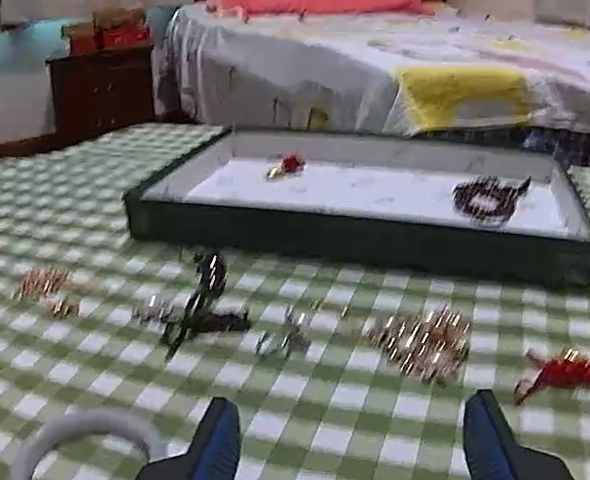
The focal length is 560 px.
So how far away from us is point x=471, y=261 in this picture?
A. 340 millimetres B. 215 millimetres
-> A
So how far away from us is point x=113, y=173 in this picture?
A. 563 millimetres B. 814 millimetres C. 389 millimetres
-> A
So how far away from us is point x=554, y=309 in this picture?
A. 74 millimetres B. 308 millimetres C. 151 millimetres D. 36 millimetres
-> B
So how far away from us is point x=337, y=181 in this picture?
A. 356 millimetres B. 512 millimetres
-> B
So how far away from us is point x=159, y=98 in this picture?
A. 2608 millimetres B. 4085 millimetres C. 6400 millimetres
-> A
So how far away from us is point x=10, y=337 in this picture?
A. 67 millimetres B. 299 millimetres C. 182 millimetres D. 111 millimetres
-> B
